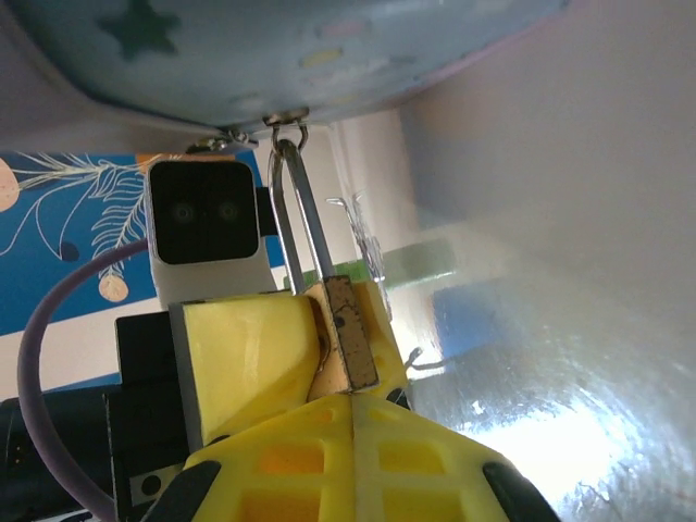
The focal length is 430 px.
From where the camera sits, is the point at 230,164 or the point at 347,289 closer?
the point at 347,289

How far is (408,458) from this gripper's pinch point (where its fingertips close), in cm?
2.3

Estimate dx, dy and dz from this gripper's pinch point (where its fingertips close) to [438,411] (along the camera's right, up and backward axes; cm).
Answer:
(5.7, -6.1, -17.0)

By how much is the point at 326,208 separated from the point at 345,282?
66.7 centimetres

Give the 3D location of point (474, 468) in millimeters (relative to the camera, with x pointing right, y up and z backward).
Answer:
(19, -31, -62)

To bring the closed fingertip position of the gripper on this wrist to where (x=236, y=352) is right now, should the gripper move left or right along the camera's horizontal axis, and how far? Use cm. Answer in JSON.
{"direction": "left", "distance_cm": 2.7}

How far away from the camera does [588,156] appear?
6.1 centimetres

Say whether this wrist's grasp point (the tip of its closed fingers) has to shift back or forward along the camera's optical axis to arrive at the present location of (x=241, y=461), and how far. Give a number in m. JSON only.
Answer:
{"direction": "back", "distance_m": 0.029}

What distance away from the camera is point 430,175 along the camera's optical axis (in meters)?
0.150

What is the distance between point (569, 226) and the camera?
71 millimetres

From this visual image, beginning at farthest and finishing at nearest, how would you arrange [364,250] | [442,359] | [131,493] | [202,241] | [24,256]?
1. [24,256]
2. [364,250]
3. [442,359]
4. [202,241]
5. [131,493]

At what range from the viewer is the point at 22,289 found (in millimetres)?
751

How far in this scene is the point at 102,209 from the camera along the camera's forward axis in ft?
2.372

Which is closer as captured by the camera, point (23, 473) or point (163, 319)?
point (163, 319)

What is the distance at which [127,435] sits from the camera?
141mm

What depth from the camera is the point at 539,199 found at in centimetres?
7.9

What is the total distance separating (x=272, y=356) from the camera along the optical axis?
94 mm

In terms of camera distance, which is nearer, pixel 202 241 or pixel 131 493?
pixel 131 493

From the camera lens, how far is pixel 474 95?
3.77 inches

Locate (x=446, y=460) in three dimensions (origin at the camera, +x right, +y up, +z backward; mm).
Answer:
(16, -32, -66)

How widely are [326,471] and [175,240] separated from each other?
0.131 m

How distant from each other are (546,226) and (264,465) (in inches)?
2.56

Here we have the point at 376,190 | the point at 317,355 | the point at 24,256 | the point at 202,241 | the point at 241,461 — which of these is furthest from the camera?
the point at 24,256

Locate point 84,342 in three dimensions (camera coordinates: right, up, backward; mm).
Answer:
(-488, -155, -792)

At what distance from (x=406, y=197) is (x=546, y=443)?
12.5 centimetres

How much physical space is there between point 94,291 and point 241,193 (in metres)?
0.717

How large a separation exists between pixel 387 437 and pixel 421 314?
17.2cm
